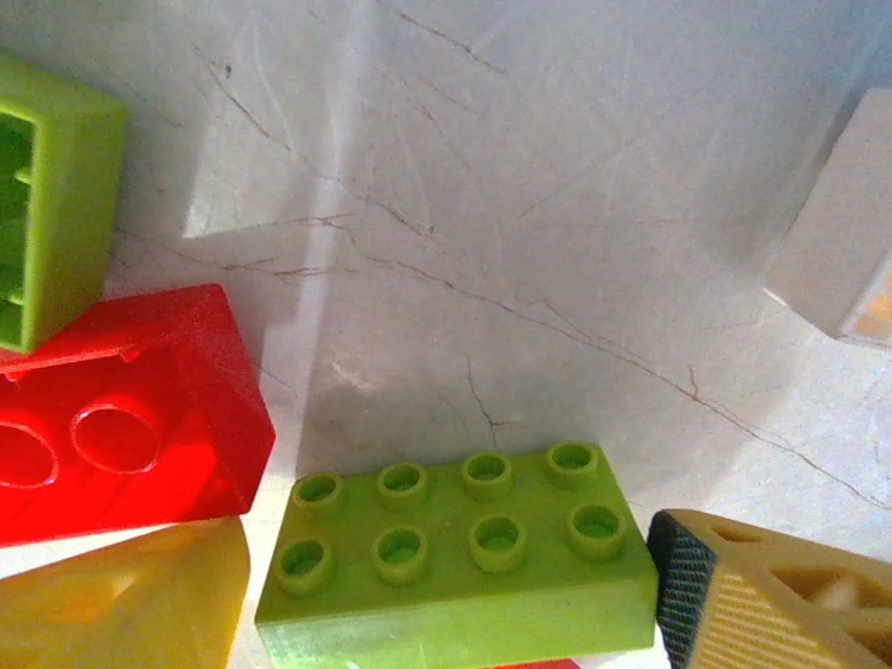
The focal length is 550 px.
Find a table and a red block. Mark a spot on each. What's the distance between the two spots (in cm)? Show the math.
Table: pixel (556, 167), depth ≈ 8.5 cm
Red block: pixel (126, 418), depth ≈ 8.4 cm
Gap across the image ≈ 7.7 cm
Depth gap = 8.5 − 8.4 = 0.1 cm
Total distance = √(gap across the image² + depth gap²) = √(7.7² + 0.1²) = 7.7 cm
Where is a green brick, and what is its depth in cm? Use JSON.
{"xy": [453, 551], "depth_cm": 9.1}
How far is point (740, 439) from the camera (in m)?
0.111
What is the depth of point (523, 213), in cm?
8.8
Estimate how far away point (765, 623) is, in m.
0.062
